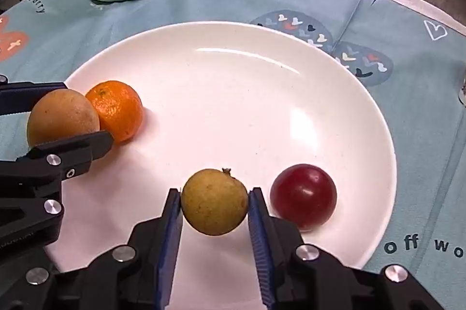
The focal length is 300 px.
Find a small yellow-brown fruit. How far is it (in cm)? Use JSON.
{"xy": [214, 202], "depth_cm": 10.3}
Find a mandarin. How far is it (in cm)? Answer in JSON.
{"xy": [115, 109], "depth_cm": 19.2}
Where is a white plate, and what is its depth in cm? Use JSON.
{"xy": [221, 58], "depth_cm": 26.7}
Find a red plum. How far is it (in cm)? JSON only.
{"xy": [303, 196], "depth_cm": 15.2}
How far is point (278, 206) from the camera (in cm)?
16.0
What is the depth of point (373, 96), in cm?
25.3
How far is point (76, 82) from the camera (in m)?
0.227
